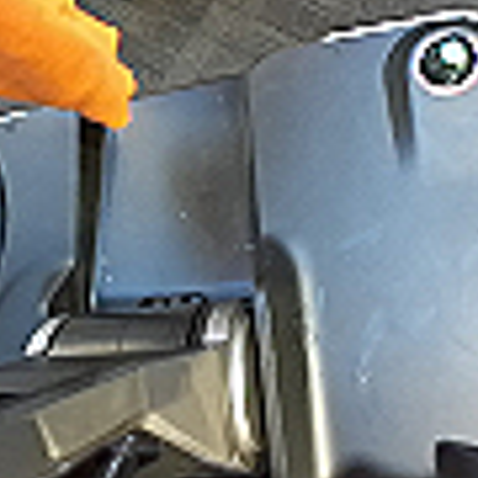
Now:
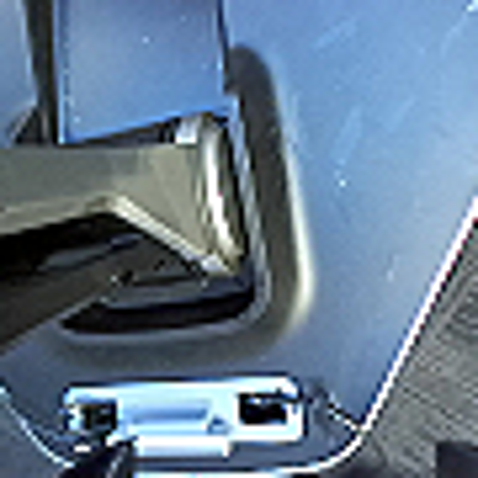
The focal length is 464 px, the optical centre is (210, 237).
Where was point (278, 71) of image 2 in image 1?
[305, 264]
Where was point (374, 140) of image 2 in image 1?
[396, 344]
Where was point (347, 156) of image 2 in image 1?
[369, 356]
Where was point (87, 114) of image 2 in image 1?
[119, 273]
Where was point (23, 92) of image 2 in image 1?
[63, 252]
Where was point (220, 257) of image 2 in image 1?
[237, 457]
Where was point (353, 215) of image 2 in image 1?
[374, 416]
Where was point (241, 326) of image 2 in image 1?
out of view
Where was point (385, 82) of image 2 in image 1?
[407, 289]
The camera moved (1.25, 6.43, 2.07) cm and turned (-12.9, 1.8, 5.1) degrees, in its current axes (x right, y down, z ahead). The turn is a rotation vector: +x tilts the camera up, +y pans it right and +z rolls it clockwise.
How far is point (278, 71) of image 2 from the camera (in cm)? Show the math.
Match in image 1: (305, 264)
Lens distortion: small
Without the rotation = (305, 264) rotated by (12.9, -1.8, -5.1) degrees = (288, 151)
Disparity in y = 151 - 71 = 80 px
Pixels from centre = 151 - 237 = -86 px
Depth = (focal length × move down - pixels from centre × move ahead) / disparity = (464 × 6.43 - (-86) × 2.07) / 80 = (2983.52 - (-178.02)) / 80 = 3161.54 / 80 = 39.5 cm
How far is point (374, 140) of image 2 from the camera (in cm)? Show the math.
Match in image 1: (396, 344)
Lens distortion: small
Without the rotation = (396, 344) rotated by (12.9, -1.8, -5.1) degrees = (379, 222)
Disparity in y = 222 - 140 = 82 px
Pixels from centre = 222 - 237 = -15 px
Depth = (focal length × move down - pixels from centre × move ahead) / disparity = (464 × 6.43 - (-15) × 2.07) / 82 = (2983.52 - (-31.05)) / 82 = 3014.57 / 82 = 36.8 cm
